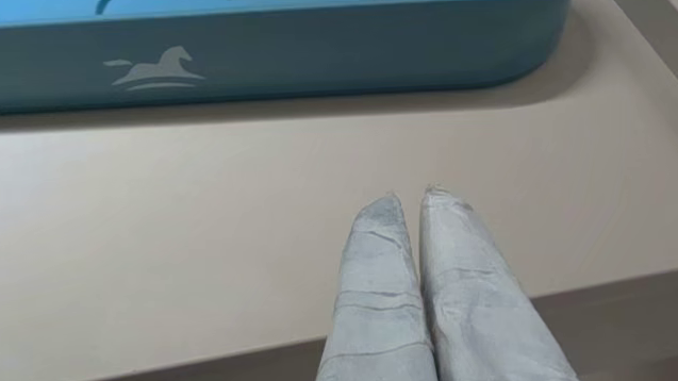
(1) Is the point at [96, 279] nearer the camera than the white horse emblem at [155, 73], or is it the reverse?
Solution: the point at [96, 279]
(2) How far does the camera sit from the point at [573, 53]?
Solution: 32.7 centimetres
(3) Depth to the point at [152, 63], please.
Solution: 30.5 centimetres
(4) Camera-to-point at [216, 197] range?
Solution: 28.1 centimetres
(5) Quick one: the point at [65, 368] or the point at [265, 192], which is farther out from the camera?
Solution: the point at [265, 192]
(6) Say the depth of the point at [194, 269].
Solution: 25.6 centimetres
